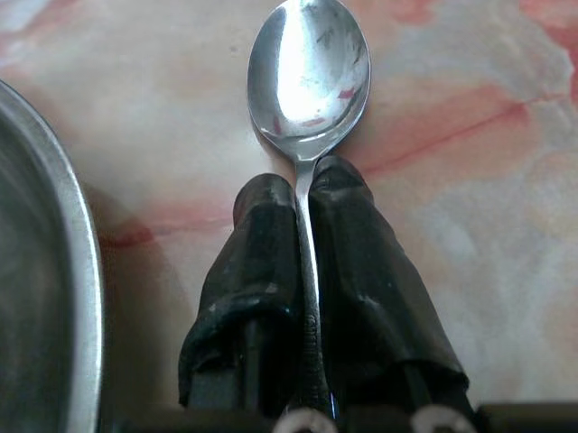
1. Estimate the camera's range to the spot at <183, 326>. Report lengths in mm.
90 mm
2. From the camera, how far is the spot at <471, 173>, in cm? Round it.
11 cm
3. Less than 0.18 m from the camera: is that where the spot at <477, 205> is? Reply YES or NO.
YES
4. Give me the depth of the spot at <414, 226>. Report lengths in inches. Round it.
4 in
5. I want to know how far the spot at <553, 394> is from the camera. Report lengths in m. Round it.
0.08 m
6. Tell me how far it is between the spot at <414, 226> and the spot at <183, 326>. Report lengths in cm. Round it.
7 cm
